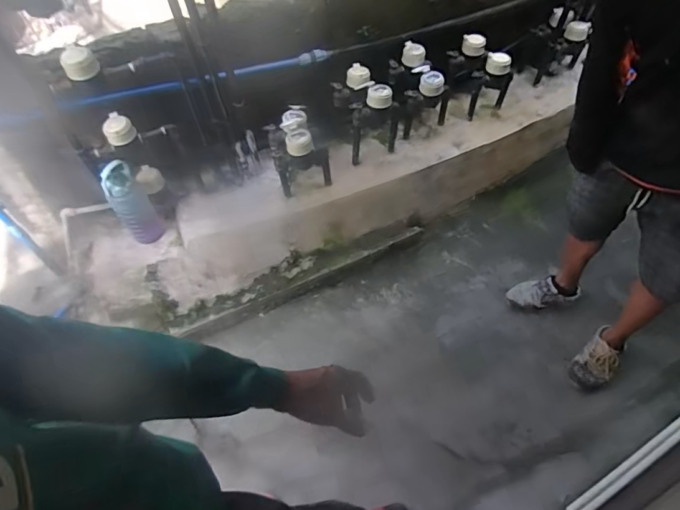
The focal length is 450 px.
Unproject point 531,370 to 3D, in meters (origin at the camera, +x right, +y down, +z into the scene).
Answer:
(0.647, 0.392, 1.503)

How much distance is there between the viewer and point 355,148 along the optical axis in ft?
5.90

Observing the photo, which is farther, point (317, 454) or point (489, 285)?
point (489, 285)

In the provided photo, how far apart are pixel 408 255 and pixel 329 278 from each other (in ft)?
1.10

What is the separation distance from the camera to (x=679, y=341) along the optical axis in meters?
1.54

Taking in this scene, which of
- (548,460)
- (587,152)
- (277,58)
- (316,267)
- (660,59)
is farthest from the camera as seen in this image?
(316,267)

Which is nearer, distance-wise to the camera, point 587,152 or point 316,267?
point 587,152

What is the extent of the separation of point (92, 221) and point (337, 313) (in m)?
1.02

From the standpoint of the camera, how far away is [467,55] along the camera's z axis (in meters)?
1.82

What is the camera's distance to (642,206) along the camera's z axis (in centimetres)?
111.6

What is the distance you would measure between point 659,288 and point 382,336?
88.8 centimetres

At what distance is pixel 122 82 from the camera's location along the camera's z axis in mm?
1480

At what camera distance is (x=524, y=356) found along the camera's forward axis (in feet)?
5.07

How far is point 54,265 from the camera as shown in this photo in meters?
1.76

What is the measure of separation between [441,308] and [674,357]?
776 millimetres

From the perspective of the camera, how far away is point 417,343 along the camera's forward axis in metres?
1.67

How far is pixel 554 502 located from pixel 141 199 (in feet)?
5.24

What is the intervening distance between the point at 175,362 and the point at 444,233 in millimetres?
1554

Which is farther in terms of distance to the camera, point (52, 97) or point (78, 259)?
point (78, 259)

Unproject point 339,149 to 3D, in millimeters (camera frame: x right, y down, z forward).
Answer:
(-4, -434, 1831)

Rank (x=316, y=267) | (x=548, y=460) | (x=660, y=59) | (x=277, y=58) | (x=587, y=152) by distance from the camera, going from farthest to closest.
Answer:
(x=316, y=267) > (x=277, y=58) > (x=548, y=460) > (x=587, y=152) > (x=660, y=59)

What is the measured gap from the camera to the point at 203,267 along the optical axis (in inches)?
62.50

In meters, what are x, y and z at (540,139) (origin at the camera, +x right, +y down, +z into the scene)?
(0.903, -0.524, 2.008)
